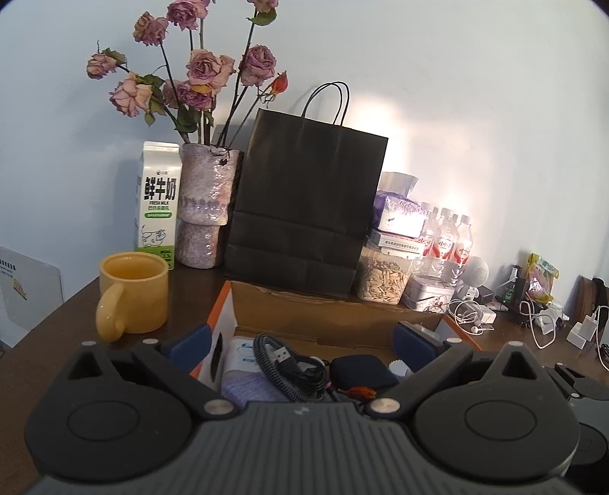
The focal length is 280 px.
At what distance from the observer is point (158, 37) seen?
34.1 centimetres

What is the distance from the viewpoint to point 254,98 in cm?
53.8

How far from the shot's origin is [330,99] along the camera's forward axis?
1.838ft

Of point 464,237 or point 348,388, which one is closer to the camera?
point 348,388

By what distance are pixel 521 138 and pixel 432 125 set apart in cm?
33.3

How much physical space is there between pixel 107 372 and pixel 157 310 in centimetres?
28.8

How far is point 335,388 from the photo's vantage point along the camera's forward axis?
0.956 feet

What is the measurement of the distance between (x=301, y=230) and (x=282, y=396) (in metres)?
0.359

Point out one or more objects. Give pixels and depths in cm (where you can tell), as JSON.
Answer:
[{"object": "milk carton", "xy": [158, 201], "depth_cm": 44.3}, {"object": "yellow mug", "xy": [131, 295], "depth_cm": 28.3}, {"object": "seed jar", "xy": [383, 278], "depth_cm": 56.0}, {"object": "cable", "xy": [286, 362]}, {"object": "black paper bag", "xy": [305, 213], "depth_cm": 52.5}]

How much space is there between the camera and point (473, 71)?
21.31 inches

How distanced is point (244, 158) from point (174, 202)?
0.151m

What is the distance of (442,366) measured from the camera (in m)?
0.075

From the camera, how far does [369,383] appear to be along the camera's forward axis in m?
0.281

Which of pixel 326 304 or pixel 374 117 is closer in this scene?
pixel 326 304

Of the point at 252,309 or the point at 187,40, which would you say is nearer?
the point at 252,309

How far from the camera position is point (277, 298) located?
367mm

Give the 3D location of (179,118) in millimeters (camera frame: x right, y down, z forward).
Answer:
(-226, -249, 444)

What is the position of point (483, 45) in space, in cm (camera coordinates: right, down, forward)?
(51.3, -59.0, 51.5)
